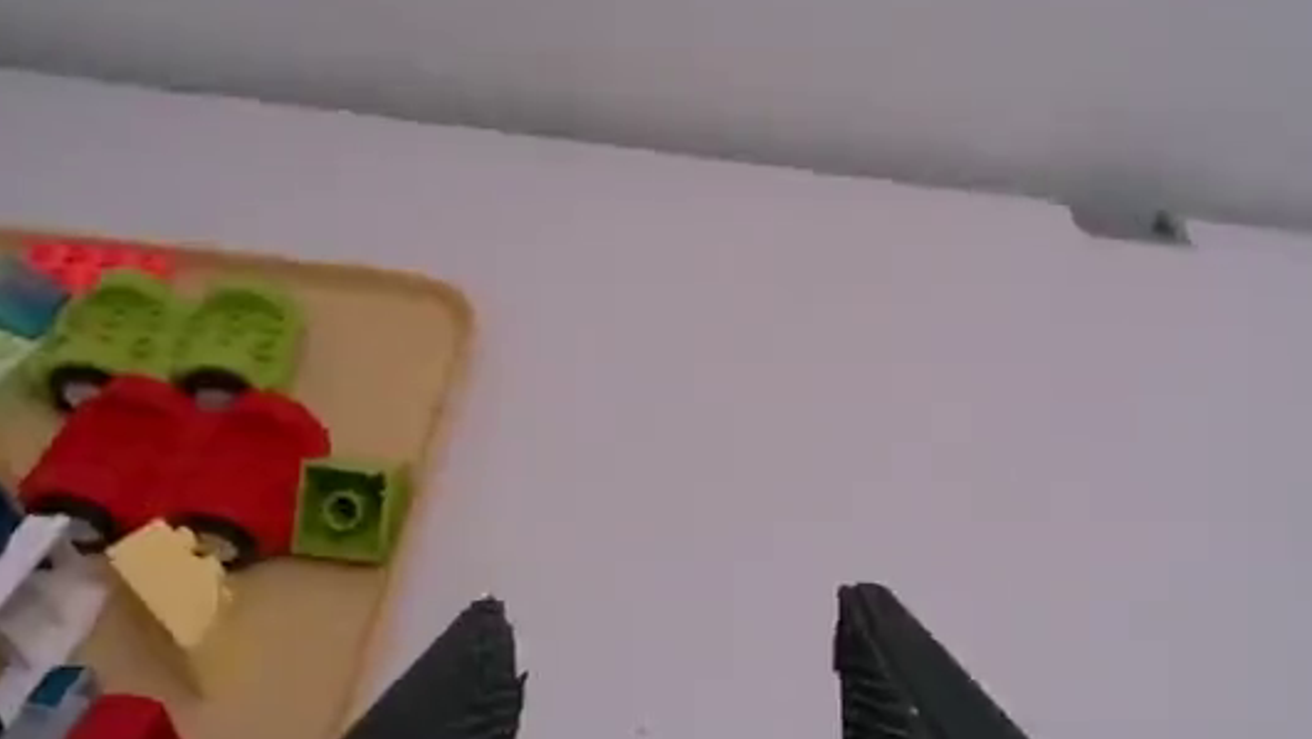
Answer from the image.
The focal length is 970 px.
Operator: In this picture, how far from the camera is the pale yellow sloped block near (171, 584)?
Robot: The depth of the pale yellow sloped block near (171, 584) is 11.8 inches.
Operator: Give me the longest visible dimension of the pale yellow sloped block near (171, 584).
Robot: End to end, the pale yellow sloped block near (171, 584) spans about 1.8 inches.
